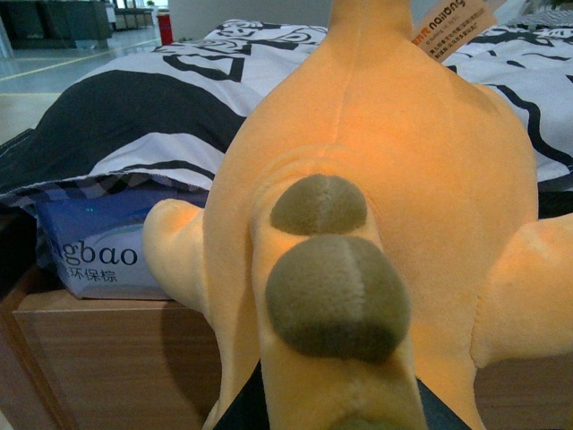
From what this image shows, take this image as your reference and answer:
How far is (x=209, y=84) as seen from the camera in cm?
26.1

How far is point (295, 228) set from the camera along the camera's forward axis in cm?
6.8

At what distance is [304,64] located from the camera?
13.5cm

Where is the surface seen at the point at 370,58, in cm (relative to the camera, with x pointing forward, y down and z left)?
(12.5, -5.6, -2.9)

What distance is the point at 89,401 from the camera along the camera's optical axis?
0.969 feet

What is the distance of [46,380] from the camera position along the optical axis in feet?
0.922

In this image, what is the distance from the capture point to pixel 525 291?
11.0 centimetres

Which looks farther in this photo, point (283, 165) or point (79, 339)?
point (79, 339)

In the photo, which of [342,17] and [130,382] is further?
[130,382]

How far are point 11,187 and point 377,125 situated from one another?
7.55 inches

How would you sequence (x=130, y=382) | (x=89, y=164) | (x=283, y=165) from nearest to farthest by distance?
(x=283, y=165), (x=89, y=164), (x=130, y=382)

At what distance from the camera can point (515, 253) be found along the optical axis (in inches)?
4.52

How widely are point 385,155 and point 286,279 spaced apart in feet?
0.196

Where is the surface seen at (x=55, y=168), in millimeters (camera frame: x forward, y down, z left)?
(196, -28, 128)

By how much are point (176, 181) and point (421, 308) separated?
0.147 meters

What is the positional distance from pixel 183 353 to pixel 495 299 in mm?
228

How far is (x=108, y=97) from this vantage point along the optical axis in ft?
0.747

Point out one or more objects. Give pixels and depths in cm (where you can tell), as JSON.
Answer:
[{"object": "blue-and-white pack", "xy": [94, 242], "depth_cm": 22.7}, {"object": "black-and-white duvet", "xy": [134, 116], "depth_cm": 21.8}, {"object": "orange paper tag", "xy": [450, 25]}]
